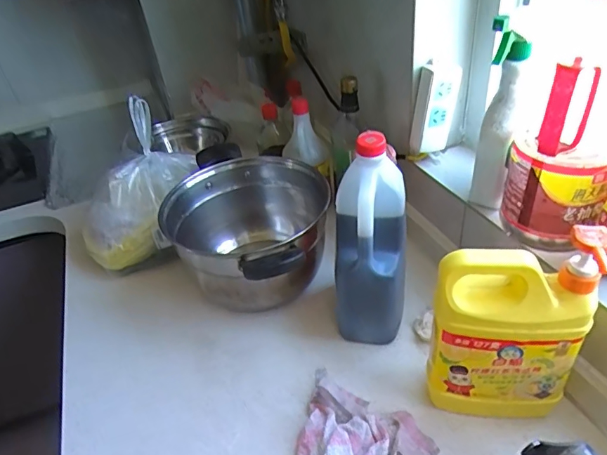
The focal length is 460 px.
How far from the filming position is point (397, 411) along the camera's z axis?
21.99 inches

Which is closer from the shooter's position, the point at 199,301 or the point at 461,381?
the point at 461,381

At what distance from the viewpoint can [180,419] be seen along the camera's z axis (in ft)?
1.984

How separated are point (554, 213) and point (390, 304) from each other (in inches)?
8.61

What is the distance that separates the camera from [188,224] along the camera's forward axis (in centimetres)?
81.0

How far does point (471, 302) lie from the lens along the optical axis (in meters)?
0.448

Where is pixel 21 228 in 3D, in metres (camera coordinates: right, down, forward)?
(-0.782, 0.003, 1.274)

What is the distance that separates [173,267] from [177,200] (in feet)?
0.469

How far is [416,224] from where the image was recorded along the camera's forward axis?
78.2 centimetres

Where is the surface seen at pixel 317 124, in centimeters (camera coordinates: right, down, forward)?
(3.7, -26.2, 117.2)

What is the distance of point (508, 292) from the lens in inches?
17.81

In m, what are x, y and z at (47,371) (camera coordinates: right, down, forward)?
(-0.842, 0.475, 1.511)

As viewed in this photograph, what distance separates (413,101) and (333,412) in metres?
0.461

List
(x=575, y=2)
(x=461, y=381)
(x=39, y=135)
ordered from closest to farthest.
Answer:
(x=461, y=381)
(x=575, y=2)
(x=39, y=135)

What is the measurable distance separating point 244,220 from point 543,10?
1.907 feet

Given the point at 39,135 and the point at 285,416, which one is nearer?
the point at 285,416

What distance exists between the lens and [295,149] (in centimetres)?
86.6

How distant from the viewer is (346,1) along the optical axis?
1.010m

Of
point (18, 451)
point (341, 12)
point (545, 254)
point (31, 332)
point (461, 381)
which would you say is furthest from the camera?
point (18, 451)

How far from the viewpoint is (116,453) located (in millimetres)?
579

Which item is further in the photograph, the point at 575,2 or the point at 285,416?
the point at 575,2

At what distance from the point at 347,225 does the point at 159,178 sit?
433 millimetres

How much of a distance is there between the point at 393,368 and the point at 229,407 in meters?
0.222
